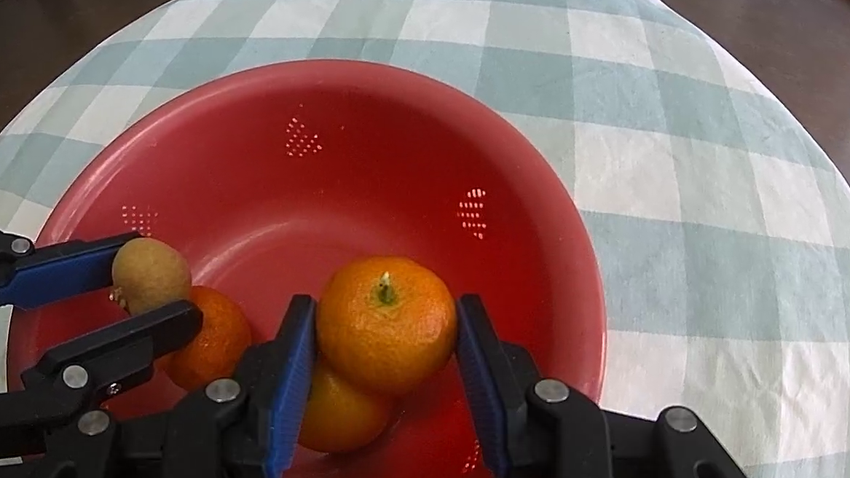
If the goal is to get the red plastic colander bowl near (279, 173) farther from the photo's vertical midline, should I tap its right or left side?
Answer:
right
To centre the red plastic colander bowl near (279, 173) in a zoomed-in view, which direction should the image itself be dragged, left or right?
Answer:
right
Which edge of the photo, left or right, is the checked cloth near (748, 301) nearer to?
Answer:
right
